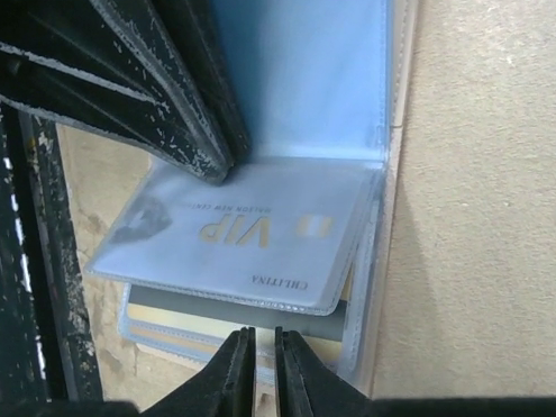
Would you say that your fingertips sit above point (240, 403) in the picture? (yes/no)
Yes

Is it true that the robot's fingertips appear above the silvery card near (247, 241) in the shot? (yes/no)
No

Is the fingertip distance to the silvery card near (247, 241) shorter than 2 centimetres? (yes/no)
No

